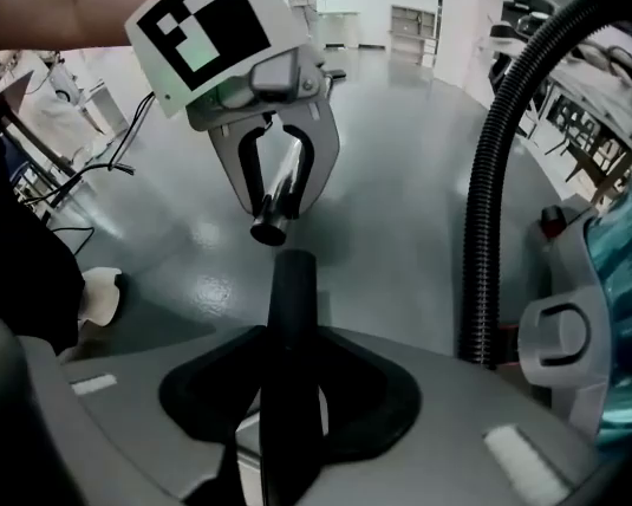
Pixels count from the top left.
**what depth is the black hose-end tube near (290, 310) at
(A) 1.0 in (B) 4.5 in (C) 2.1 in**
B

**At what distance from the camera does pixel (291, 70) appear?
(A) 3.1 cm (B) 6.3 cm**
B

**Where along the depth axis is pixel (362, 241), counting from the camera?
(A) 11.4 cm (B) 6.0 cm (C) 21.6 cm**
C

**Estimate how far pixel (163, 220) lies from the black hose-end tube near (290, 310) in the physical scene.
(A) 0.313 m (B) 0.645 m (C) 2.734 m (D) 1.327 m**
A

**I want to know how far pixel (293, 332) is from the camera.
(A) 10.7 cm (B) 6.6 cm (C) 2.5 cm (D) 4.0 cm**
A

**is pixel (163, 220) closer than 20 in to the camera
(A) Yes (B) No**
A

